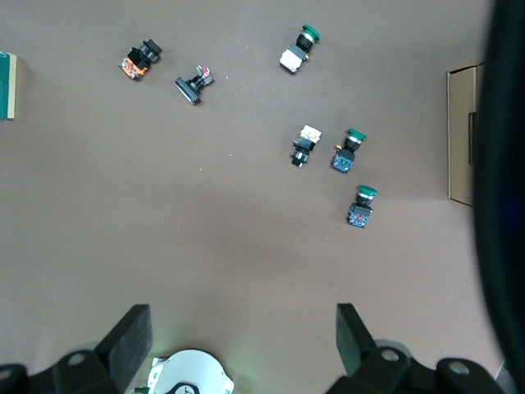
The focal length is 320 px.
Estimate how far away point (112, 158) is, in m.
0.638
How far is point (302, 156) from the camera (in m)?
0.599
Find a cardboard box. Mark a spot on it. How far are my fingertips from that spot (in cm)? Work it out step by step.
Where the fingertips would meet: pixel (243, 314), depth ≈ 16.4 cm
Cardboard box: pixel (463, 82), depth ≈ 54.1 cm
Forward = object depth - fingertip depth = 54.1 - 16.4 = 37.7 cm
Right of the fingertips ≈ 35.4 cm
Down from the fingertips ≈ -25.9 cm
Total distance = √(forward² + right² + down²) = √(37.7² + 35.4² + (-25.9)²) = 57.8 cm
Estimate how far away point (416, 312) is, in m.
0.683
